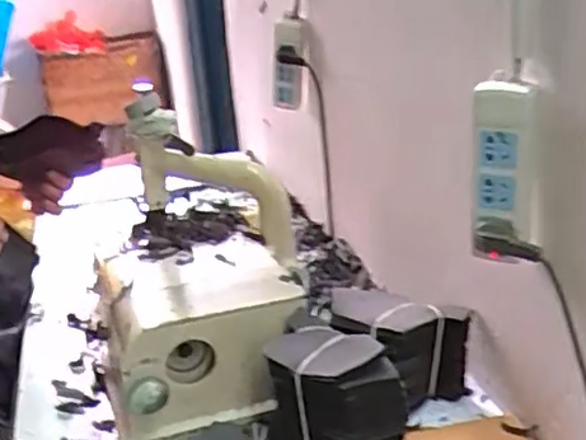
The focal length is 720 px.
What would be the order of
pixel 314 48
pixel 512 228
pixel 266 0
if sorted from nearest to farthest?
pixel 512 228, pixel 314 48, pixel 266 0

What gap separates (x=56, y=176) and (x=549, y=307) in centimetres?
60.7

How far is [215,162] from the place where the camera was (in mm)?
946

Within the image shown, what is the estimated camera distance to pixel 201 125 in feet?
8.785

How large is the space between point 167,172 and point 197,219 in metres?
0.090

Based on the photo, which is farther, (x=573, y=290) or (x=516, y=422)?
(x=516, y=422)

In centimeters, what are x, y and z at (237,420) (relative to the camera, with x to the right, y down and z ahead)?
(-6.4, 22.5, 82.3)

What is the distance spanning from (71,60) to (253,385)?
2130mm

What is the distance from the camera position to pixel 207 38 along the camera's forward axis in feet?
7.780

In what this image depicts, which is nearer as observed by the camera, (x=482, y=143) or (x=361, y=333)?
(x=482, y=143)

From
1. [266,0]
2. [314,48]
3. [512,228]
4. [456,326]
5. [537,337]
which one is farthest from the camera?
[266,0]

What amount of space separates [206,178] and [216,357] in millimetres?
252

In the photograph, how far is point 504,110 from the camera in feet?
2.126

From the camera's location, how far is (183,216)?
3.309 ft

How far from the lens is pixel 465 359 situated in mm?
858

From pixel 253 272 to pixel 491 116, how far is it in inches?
14.27

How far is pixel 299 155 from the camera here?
1.369 meters

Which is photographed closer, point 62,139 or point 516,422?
point 516,422

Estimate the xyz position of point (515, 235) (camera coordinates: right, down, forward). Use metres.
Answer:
(0.198, 0.014, 0.659)

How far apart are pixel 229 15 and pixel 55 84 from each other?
4.722ft

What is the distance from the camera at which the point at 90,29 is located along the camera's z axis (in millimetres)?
2682

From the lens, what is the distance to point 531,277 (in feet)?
2.387

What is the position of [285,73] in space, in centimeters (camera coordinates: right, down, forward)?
(-1.3, -24.3, 118.4)
